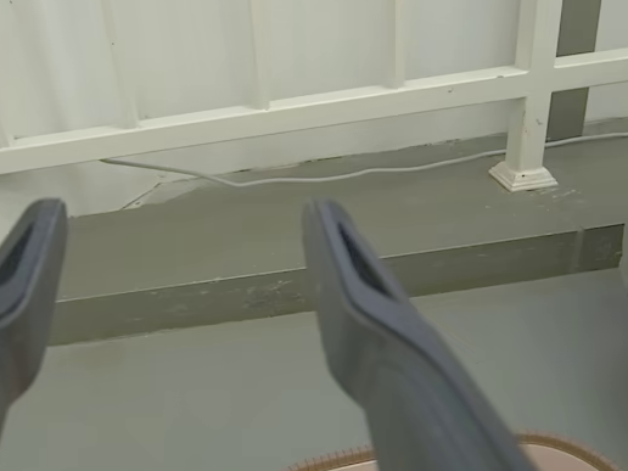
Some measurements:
* **camera proximity the surface at column 554, row 147 vs the surface at column 551, row 408:** The surface at column 551, row 408
* **sensor-to-surface at column 275, row 216 distance:** 0.961 m
* **Distance (the surface at column 554, row 147, the surface at column 88, row 116):** 0.802 m
